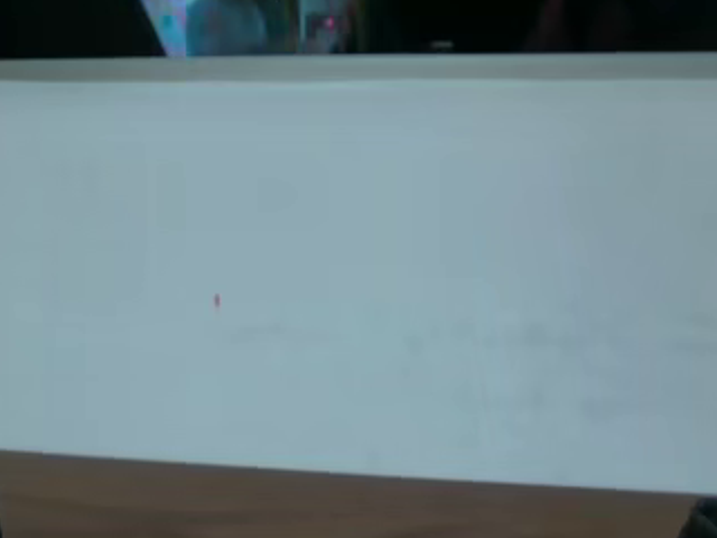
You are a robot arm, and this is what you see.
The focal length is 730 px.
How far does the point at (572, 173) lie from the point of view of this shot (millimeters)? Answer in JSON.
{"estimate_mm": 603}
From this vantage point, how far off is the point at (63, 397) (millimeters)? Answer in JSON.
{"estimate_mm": 713}
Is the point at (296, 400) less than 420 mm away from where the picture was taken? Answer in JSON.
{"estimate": false}
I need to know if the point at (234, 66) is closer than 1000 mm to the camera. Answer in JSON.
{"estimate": true}
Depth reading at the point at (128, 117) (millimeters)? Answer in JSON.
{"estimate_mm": 628}
